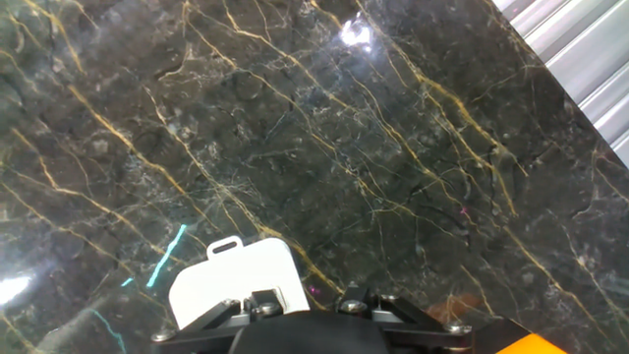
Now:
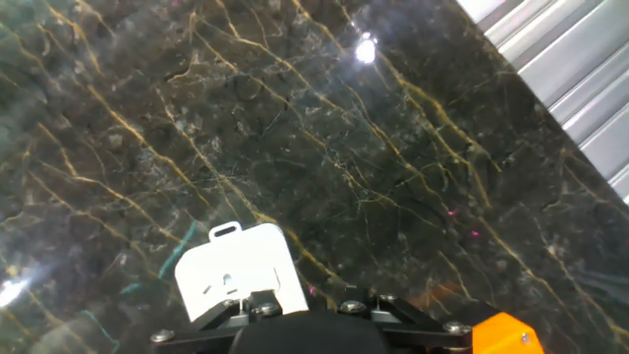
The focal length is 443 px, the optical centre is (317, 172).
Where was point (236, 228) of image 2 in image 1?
[237, 244]
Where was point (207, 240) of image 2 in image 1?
[205, 257]
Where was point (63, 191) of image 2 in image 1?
[42, 205]
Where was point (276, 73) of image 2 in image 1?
[280, 69]
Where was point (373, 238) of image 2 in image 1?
[389, 251]
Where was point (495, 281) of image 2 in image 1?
[521, 296]
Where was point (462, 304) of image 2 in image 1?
[485, 322]
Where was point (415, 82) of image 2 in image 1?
[434, 77]
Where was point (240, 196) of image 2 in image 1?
[241, 207]
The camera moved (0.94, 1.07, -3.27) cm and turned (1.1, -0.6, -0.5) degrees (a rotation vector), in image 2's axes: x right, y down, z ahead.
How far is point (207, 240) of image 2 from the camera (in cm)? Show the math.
In image 1: (205, 257)
Lens distortion: small
Corrected for the turn = (205, 257) rotated by (-1.1, 0.6, 0.5) degrees = (209, 265)
Parallax in y = 265 - 240 = 25 px
Pixels from centre = 265 - 172 = 93 px
Depth = (focal length * move down - pixels from centre * move ahead) / parallax = (443 * 1.07 - 93 * (-3.27)) / 25 = (474.01 - (-304.11)) / 25 = 778.12 / 25 = 31.1 cm
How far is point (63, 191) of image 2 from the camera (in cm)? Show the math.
In image 1: (42, 205)
Lens distortion: small
Corrected for the turn = (42, 205) rotated by (-1.1, 0.6, 0.5) degrees = (48, 211)
Parallax in y = 211 - 191 = 20 px
Pixels from centre = 211 - 172 = 39 px
Depth = (focal length * move down - pixels from centre * move ahead) / parallax = (443 * 1.07 - 39 * (-3.27)) / 20 = (474.01 - (-127.53)) / 20 = 601.54 / 20 = 30.1 cm
